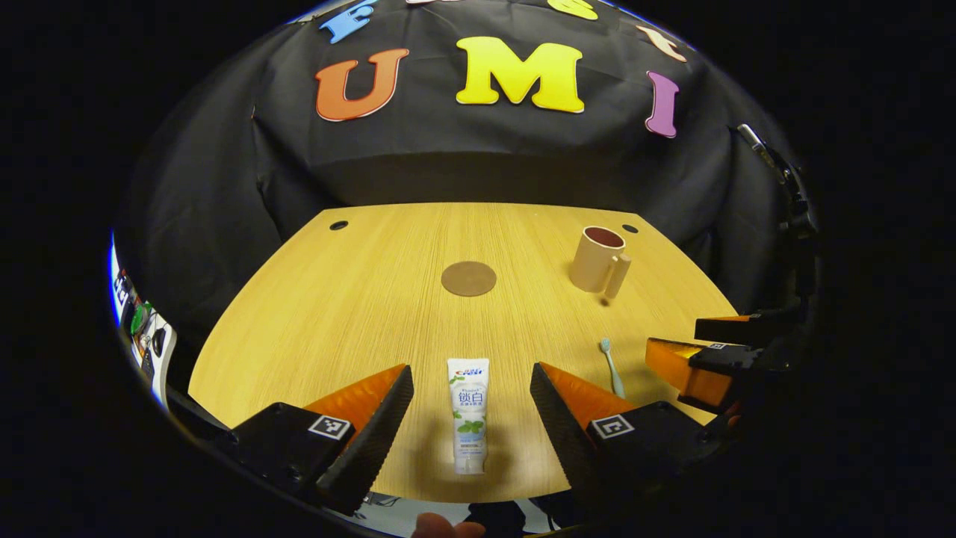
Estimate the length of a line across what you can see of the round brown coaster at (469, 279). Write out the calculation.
True size ≈ 9.0 cm
Edge pixels: (441, 278), (496, 278)
Size in the image = 496 − 441 = 55 px
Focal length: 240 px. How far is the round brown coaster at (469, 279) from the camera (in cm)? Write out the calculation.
Distance from the camera = focal length × true size ÷ size in the image = 240 × 9.0 ÷ 55 = 39.3 cm
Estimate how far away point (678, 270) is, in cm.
42.8
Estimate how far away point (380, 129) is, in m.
0.602
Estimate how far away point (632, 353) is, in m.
0.262
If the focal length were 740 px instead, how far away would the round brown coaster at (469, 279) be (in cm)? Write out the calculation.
Distance from the camera = focal length × true size ÷ size in the image = 740 × 9.0 ÷ 55 = 121.1 cm
